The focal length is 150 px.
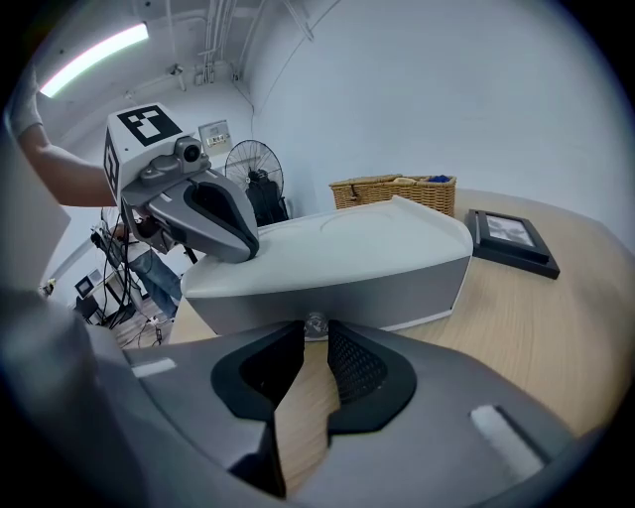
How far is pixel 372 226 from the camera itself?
143mm

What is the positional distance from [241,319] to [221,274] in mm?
46

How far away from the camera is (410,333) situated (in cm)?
10.8

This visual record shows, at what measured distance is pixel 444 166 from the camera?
516 mm

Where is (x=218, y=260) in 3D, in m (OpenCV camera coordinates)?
(-0.112, 0.013, 0.149)

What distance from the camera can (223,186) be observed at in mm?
141

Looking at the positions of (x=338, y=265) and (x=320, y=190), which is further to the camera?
(x=320, y=190)

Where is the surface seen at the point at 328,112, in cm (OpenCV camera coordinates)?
(7.3, -101.2, 87.9)

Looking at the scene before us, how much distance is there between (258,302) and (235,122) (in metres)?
2.969

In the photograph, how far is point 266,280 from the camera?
0.105m

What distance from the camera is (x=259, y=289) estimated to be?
0.330 ft

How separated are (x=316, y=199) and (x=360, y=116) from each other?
35.87 inches

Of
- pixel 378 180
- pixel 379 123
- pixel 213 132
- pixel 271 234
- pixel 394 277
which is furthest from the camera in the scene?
pixel 213 132

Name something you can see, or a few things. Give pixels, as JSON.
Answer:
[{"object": "small round knob", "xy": [315, 323]}]

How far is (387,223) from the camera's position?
14.1 centimetres

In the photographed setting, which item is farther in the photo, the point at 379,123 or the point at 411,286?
the point at 379,123

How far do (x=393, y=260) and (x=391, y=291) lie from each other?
22mm

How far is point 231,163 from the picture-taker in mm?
1423
